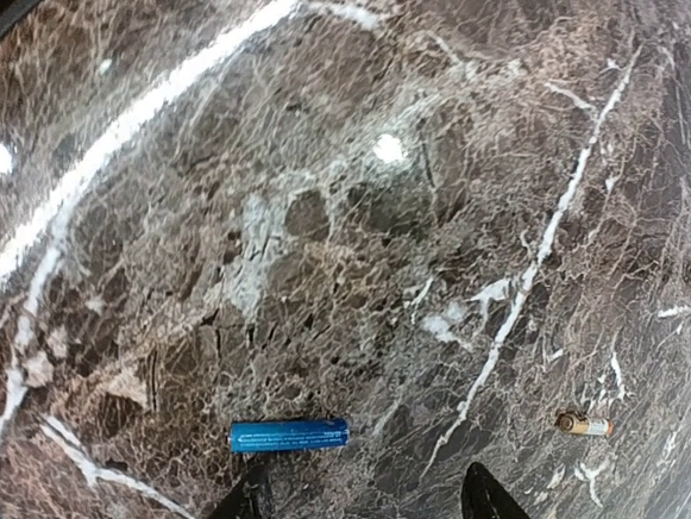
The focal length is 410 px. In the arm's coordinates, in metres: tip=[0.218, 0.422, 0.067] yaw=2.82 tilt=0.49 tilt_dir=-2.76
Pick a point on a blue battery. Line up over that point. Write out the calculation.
Blue battery: at (286, 436)
Where the gripper would land: (312, 403)
Gap right in the picture ~ -0.012 m
Gap up in the picture ~ -0.007 m
Picture right, in the arm's axes = (cos(yaw), sin(yaw)) = (cos(2.82), sin(2.82)) = (-0.949, 0.316)
Picture up, in the arm's axes = (-sin(yaw), cos(yaw)) = (-0.316, -0.949)
Move = gap right * picture right + gap up * picture up = -0.012 * (-0.949, 0.316) + (-0.007) * (-0.316, -0.949) = (0.014, 0.003) m
New position = tip + move = (0.218, 0.422) + (0.014, 0.003) = (0.232, 0.425) m
Distance to move = sqrt(0.014**2 + 0.003**2) = 0.014 m
Lined up before the move (within 0.02 m)? 0.014 < 0.02, so yes
